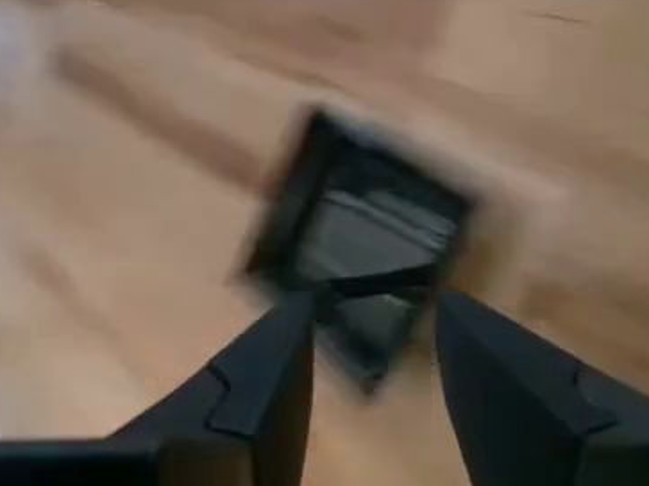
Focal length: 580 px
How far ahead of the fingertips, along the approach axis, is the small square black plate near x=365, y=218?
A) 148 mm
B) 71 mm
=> B)
